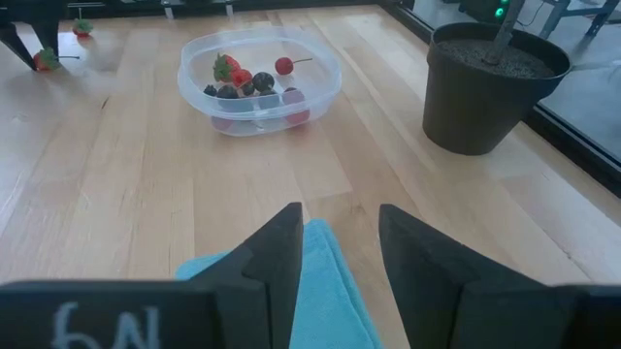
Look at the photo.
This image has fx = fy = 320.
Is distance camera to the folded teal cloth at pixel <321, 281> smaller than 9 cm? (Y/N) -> N
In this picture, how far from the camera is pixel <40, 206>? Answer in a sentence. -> By my estimate, pixel <40, 206> is 25.5 cm from the camera.
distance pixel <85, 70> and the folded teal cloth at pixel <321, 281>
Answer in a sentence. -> The segment joining pixel <85, 70> and the folded teal cloth at pixel <321, 281> has a length of 43.2 cm.
